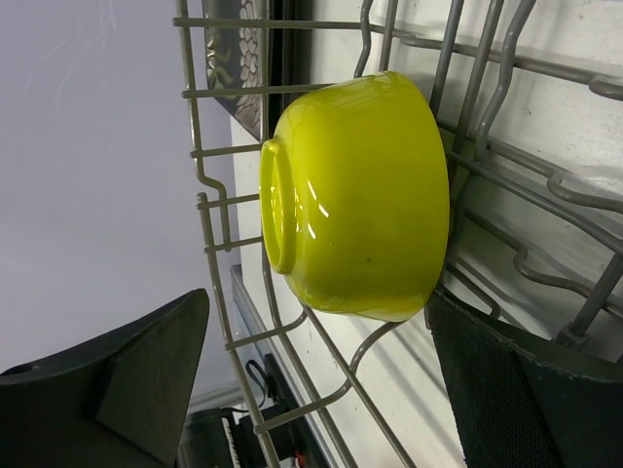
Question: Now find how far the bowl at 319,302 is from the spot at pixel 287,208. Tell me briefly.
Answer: Around 3.7cm, point to point.

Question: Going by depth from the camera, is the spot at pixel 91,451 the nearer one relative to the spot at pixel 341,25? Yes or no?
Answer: Yes

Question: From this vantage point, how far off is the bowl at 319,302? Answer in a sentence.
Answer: I'd estimate 14.4cm.

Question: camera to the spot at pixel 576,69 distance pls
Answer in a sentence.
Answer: I'd say 10.9cm.

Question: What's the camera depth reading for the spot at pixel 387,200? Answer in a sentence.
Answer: I'd estimate 12.5cm.

